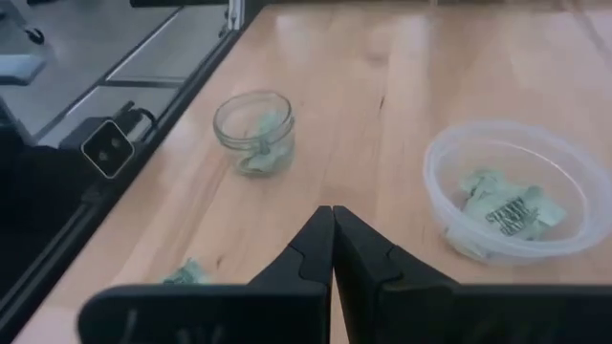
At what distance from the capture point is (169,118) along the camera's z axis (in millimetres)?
355

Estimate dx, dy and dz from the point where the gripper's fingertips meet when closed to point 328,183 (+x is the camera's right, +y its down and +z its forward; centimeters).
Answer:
(0.9, -0.9, 16.2)

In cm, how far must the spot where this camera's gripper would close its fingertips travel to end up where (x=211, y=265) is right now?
15.5

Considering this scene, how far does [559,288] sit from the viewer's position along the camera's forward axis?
35 mm

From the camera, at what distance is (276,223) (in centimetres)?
25.1

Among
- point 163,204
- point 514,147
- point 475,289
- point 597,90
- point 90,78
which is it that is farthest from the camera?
point 90,78

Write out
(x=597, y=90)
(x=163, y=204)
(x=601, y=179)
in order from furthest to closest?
(x=597, y=90), (x=163, y=204), (x=601, y=179)

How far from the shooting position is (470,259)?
0.700 feet

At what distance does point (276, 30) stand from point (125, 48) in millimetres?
2396

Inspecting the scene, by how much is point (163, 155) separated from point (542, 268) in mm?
337

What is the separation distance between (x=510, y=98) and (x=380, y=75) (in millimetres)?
141

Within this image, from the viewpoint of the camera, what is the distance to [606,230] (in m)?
0.161

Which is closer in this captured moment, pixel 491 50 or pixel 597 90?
pixel 597 90

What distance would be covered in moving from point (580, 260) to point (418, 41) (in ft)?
1.051

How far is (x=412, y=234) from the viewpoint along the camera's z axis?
230 mm

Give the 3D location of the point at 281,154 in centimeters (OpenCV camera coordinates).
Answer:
(-2.2, -1.7, 28.1)

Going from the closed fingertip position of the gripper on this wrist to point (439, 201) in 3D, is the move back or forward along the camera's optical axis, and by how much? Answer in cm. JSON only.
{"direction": "forward", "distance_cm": 7.5}

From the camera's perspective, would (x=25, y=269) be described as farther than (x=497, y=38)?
No

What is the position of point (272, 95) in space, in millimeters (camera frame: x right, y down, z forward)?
(-31, -73, 287)

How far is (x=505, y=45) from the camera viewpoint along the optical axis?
388 millimetres

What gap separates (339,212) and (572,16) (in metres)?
0.525

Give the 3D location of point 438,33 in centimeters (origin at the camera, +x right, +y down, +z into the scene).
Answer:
(18.4, -19.3, 42.5)

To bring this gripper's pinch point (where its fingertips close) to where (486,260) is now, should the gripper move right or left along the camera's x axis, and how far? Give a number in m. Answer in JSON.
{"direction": "right", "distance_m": 0.111}

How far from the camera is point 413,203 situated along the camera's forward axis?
0.249m

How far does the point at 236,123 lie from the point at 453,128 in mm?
185

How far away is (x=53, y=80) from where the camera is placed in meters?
2.120
